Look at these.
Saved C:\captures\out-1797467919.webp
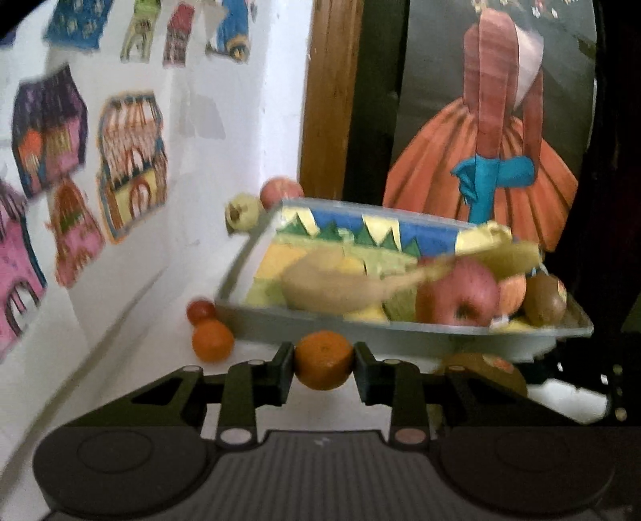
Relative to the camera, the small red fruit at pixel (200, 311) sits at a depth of 220mm.
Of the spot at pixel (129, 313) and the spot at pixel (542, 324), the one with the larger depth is the spot at pixel (542, 324).
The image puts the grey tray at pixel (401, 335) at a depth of 204mm.
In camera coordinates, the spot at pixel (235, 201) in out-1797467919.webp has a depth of 367mm.
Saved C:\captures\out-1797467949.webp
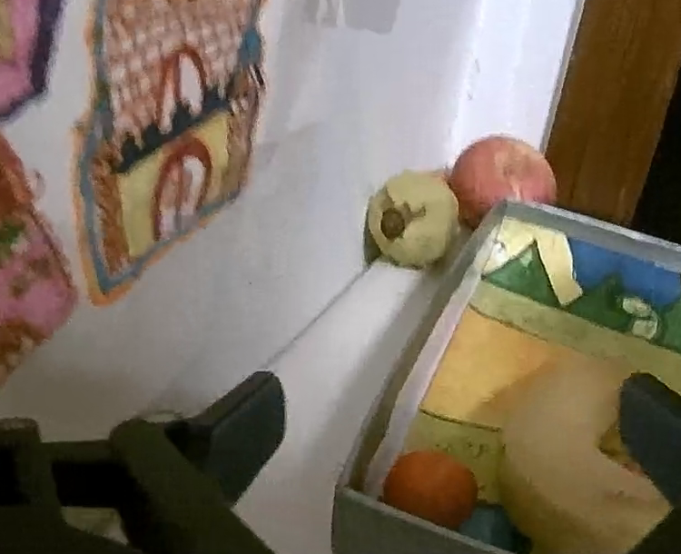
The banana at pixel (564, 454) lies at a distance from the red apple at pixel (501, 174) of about 239mm.
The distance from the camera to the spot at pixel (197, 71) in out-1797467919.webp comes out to 219mm.
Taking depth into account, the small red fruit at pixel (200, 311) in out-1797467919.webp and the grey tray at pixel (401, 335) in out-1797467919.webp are 154mm apart.
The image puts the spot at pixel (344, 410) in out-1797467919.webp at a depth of 180mm.
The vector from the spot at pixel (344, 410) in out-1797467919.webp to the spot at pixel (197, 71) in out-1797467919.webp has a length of 321mm.
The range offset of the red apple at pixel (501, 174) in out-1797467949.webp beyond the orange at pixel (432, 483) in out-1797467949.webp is 190mm.
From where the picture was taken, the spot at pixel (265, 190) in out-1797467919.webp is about 429mm away.
